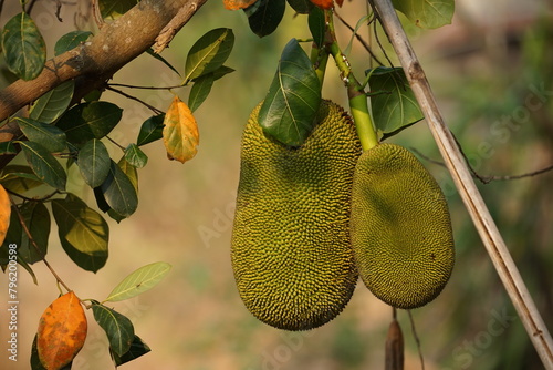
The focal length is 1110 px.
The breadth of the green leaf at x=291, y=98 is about 0.08 meters.
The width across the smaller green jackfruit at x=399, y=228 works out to 0.15 meters.
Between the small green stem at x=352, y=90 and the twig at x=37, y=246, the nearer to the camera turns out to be the twig.
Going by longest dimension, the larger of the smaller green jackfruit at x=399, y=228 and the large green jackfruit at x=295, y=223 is the large green jackfruit.
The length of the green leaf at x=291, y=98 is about 0.16 meters.
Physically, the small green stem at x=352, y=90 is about 0.23 meters in length.
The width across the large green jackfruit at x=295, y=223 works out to 0.18 meters.
